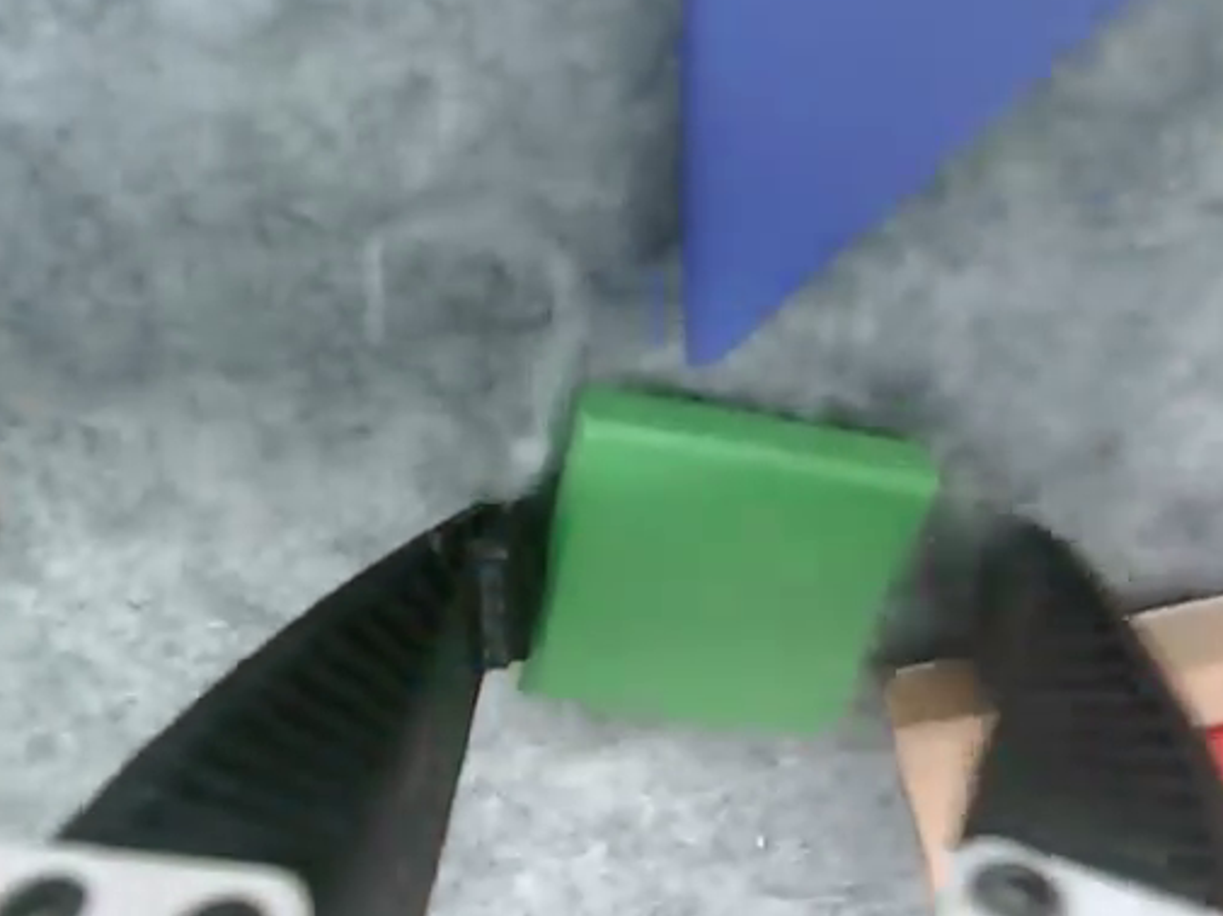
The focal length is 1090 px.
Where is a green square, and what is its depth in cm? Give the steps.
Pixel: (727, 544)
Endpoints: (551, 537), (879, 600)
Size in pixels = sqrt((879 - 551)^2 + (600 - 537)^2) = 334 px
Real size: about 3.3 cm
Distance from the camera = focal length * real size / size in pixels = 1090 * 3.3 / 334 = 10.8 cm
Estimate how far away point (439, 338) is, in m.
0.11
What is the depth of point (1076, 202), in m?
0.10
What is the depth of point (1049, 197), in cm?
10.0
